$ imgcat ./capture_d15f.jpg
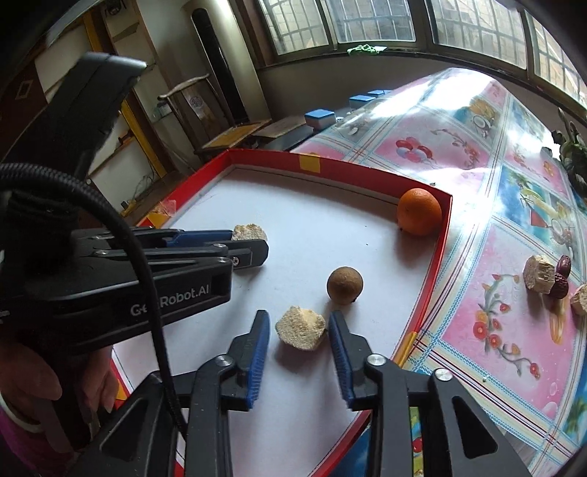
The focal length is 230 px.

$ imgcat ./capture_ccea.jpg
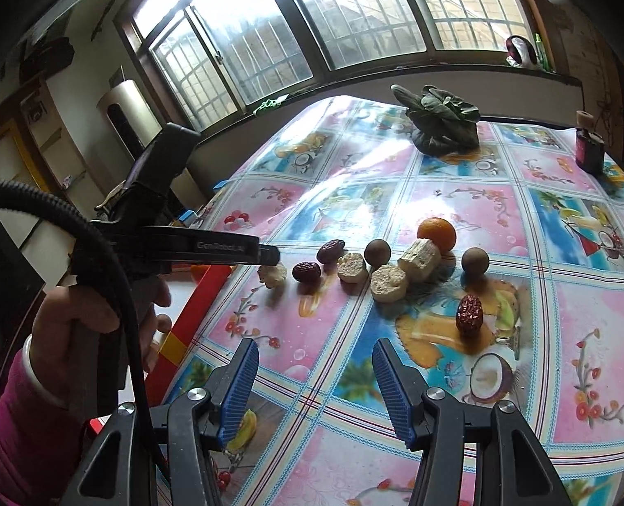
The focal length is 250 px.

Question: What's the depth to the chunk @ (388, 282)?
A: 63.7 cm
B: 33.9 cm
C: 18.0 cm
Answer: C

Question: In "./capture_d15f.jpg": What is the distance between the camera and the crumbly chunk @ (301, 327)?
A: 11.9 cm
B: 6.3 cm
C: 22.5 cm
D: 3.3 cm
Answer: A

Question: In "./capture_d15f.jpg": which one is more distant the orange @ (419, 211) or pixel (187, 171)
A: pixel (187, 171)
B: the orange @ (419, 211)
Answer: A

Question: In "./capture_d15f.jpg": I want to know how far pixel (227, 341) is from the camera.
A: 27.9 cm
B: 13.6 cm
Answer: B

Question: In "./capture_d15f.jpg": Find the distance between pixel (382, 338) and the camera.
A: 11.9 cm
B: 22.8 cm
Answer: A

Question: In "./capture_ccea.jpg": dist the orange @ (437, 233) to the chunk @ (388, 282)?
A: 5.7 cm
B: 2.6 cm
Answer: A

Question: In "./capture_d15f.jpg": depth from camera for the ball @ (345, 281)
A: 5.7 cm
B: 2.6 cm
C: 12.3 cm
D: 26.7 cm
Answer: C

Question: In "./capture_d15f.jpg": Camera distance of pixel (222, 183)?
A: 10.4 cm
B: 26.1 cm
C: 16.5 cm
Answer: B

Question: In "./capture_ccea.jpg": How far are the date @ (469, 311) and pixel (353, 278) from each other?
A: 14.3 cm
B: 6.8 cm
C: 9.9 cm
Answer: C

